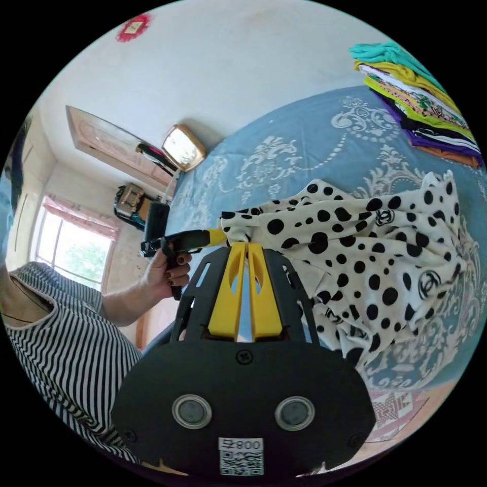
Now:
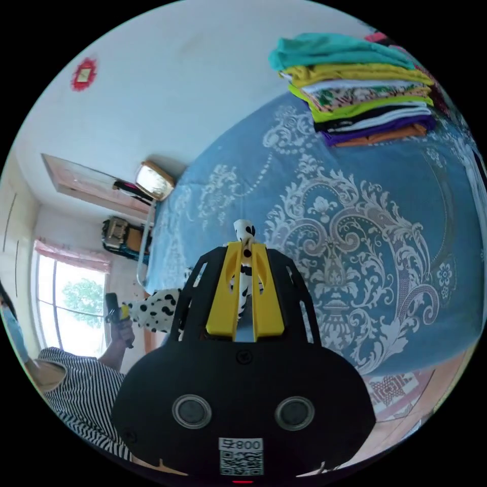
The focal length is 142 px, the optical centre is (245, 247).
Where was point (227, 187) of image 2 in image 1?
[283, 159]
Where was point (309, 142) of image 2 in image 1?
[388, 136]
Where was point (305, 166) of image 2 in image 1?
[388, 156]
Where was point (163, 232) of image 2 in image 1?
[183, 203]
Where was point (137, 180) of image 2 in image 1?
[164, 144]
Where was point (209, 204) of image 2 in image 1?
[255, 175]
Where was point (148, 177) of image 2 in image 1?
[177, 144]
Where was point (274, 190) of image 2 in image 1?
[354, 171]
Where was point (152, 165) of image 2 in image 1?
[186, 129]
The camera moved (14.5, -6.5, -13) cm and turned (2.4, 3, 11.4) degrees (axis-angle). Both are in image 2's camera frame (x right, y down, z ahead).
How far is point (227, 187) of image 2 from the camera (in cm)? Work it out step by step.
Same point in image 1: (283, 159)
Lens distortion: too large to triangulate
Depth ~ 64.2 cm
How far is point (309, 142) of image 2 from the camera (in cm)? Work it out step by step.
Same point in image 1: (388, 136)
Lens distortion: too large to triangulate
Depth ~ 38.0 cm
